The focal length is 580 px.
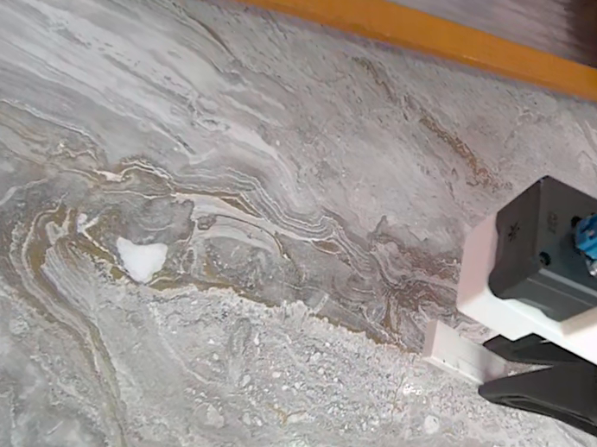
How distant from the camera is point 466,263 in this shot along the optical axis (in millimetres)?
197

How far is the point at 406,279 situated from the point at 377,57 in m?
0.13

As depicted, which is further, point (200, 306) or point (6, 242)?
point (200, 306)

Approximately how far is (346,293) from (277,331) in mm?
44

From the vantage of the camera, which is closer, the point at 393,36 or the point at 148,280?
the point at 148,280

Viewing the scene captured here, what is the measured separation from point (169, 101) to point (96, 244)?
74 mm

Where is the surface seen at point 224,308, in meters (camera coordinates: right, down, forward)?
(-0.033, 0.039, 0.292)

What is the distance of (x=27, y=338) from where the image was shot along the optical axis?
10.19 inches

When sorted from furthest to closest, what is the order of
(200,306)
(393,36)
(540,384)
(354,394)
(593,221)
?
1. (393,36)
2. (354,394)
3. (200,306)
4. (540,384)
5. (593,221)

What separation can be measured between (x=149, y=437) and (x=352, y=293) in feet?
0.39

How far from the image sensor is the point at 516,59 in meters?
0.38

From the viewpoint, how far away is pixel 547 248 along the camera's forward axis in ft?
0.52

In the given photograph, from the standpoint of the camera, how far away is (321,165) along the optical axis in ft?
1.08

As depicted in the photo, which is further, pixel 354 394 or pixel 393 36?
pixel 393 36

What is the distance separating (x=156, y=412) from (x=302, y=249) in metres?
0.10

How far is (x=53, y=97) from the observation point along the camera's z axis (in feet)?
0.93

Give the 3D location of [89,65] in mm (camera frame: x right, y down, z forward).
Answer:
(-90, -66, 292)

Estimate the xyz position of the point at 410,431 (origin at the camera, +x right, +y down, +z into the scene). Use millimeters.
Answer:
(64, 111, 317)

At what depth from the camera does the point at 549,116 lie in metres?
0.41

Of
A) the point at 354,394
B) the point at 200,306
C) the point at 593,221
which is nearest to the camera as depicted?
the point at 593,221

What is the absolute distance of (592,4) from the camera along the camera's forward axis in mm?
435

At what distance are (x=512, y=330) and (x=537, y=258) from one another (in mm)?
41

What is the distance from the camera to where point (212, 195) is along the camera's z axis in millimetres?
301
